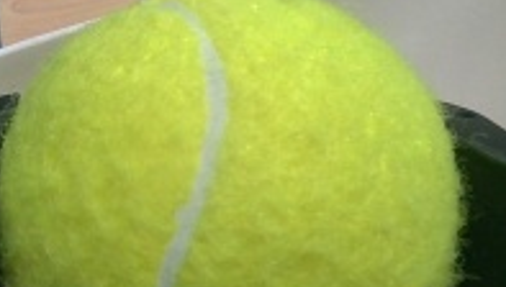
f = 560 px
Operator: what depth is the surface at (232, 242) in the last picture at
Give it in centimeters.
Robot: 6.7 cm
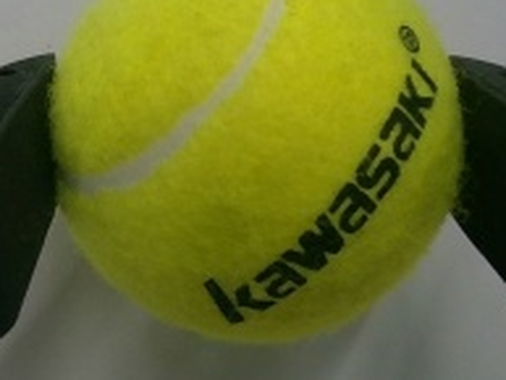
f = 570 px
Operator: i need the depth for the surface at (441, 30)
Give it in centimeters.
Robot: 15.7 cm
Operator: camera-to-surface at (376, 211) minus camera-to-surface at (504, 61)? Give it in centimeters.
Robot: -8.9 cm
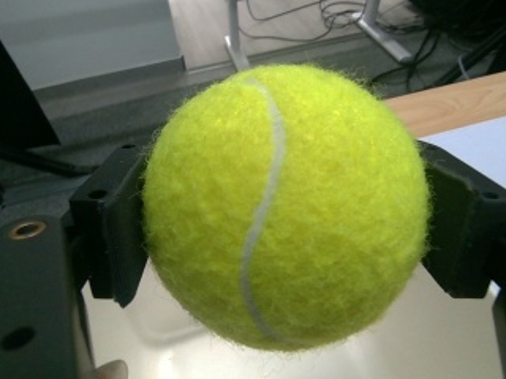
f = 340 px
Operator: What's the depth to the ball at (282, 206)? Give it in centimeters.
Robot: 6.7 cm
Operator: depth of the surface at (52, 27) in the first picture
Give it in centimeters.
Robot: 32.8 cm
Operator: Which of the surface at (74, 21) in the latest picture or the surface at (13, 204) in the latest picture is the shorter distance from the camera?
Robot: the surface at (13, 204) in the latest picture
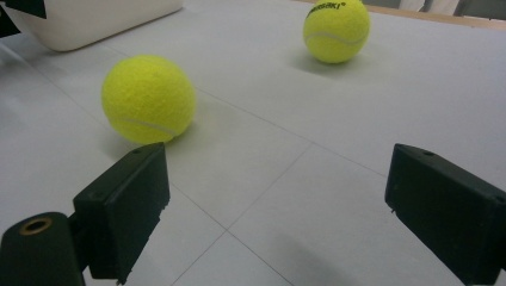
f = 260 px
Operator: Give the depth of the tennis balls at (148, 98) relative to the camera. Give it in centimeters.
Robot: 16.8 cm
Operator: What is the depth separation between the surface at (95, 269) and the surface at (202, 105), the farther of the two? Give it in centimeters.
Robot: 18.0 cm
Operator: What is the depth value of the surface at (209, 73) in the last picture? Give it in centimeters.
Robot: 29.0 cm
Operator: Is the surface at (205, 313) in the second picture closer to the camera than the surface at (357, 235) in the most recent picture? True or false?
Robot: true
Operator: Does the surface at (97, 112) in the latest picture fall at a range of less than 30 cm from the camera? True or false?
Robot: true
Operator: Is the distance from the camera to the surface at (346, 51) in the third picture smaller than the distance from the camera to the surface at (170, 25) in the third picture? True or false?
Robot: false
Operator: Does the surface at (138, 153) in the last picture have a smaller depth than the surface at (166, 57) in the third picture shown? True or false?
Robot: true
